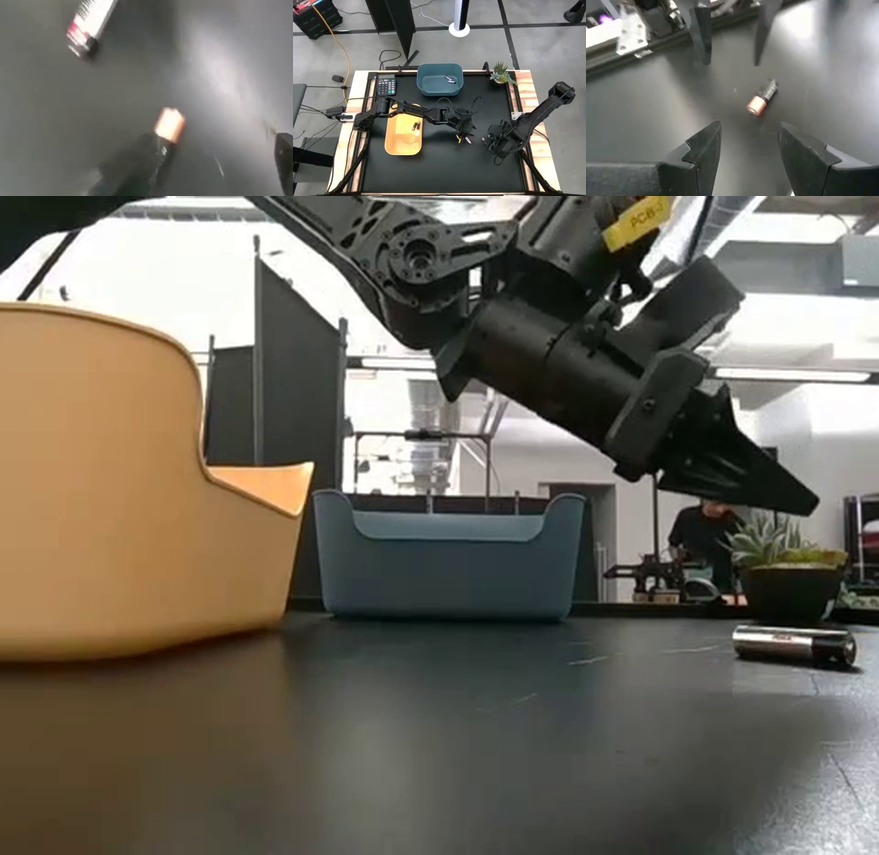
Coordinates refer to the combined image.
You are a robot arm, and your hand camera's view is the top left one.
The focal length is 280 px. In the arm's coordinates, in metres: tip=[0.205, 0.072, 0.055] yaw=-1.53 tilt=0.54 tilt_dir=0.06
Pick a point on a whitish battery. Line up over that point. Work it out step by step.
Whitish battery: at (90, 14)
Spot straight below the gripper: (206, 145)
Offset right in the image ~ -0.072 m
Offset up in the image ~ 0.080 m
Image right, in the arm's axes = (cos(yaw), sin(yaw)) = (cos(-1.53), sin(-1.53)) = (0.041, -0.999)
Image up, in the arm's axes = (-sin(yaw), cos(yaw)) = (0.999, 0.041)
Move = offset right * image right + offset up * image up = -0.072 * (0.041, -0.999) + 0.080 * (0.999, 0.041) = (0.077, 0.075) m
Goal = tip + move = (0.205, 0.072) + (0.077, 0.075) = (0.282, 0.147) m
Length of the move = sqrt(0.077**2 + 0.075**2) = 0.107 m
Lined up to begin with (within 0.02 m)? 0.107 >= 0.02, so no
